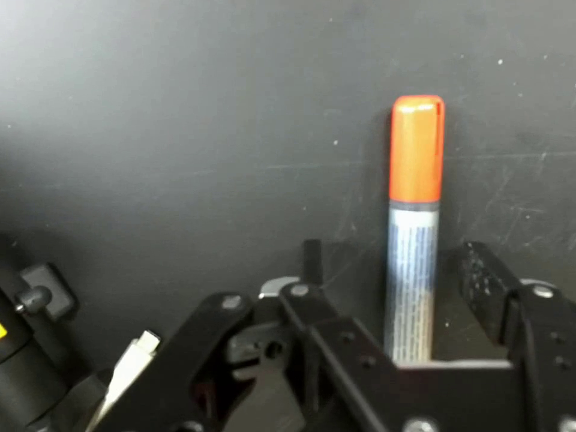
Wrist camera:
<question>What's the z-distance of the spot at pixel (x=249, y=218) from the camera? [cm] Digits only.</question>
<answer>17.8</answer>
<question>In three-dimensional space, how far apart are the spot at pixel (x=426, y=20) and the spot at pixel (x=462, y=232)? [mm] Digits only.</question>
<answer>80</answer>
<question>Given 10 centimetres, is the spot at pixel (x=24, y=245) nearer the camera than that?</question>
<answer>No.</answer>
